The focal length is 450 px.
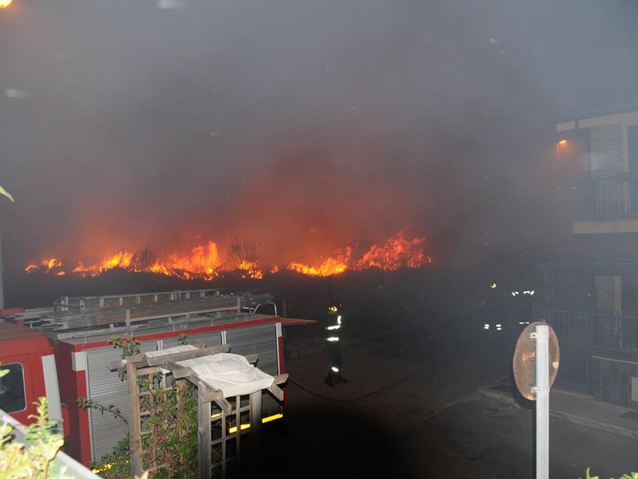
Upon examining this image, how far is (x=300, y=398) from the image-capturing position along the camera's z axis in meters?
10.3

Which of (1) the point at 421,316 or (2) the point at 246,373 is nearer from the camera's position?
(2) the point at 246,373

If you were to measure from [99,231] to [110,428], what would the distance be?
16180 mm

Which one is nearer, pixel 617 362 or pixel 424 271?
pixel 617 362

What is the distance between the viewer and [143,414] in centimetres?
552

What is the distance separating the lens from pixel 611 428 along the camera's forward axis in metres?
8.41

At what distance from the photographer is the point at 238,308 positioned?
791 cm

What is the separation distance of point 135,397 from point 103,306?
2.24 meters

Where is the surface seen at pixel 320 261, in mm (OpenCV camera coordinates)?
(82, 1155, 23937)

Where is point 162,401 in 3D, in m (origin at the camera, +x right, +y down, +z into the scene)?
(-1.90, 1.96, 5.52)

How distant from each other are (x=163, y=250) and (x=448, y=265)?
51.9 feet

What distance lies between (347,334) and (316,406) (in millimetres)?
6465

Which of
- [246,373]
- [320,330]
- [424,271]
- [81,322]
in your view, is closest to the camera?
[246,373]

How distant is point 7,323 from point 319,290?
14.2m

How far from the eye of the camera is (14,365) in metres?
5.40

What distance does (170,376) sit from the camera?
5.98 meters

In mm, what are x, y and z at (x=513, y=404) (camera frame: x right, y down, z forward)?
(4184, 3555, 9738)

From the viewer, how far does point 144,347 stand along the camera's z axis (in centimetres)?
642

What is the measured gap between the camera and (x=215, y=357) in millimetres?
5362

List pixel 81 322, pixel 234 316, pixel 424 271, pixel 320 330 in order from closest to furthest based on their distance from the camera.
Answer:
pixel 81 322, pixel 234 316, pixel 320 330, pixel 424 271

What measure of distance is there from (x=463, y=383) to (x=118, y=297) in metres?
8.29

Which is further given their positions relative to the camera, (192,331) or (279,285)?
(279,285)

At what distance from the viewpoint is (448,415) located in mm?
9227
